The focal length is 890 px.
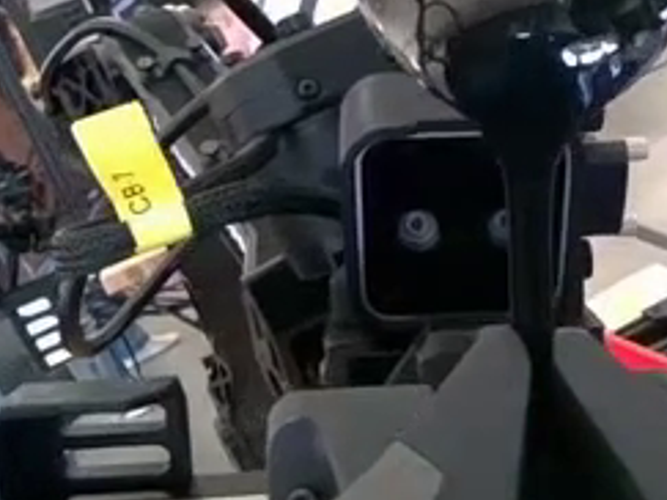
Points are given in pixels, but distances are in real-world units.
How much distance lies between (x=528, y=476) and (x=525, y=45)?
0.141 ft

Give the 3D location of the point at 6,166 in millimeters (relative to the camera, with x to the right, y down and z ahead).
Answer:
(-847, -224, 2481)

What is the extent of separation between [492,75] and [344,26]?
15.5 centimetres

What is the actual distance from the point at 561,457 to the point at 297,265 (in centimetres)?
17.2

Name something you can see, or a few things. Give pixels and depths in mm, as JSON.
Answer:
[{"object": "handle", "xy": [525, 287], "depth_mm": 100}]

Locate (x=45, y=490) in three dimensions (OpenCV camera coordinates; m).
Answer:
(-0.054, 0.046, 0.181)

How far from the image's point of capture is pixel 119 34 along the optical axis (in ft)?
1.436

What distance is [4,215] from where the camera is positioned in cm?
225.6

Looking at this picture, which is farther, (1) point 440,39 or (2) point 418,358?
(2) point 418,358

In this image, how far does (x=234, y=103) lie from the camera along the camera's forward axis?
0.248 meters

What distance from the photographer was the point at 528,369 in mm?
90

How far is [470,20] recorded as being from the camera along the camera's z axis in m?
0.090

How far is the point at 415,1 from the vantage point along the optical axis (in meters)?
0.093

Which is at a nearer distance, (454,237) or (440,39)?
(440,39)

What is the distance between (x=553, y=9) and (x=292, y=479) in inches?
3.91

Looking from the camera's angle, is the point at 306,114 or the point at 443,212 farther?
the point at 306,114

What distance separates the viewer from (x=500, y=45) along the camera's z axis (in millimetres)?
90

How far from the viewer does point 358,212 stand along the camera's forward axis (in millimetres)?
185
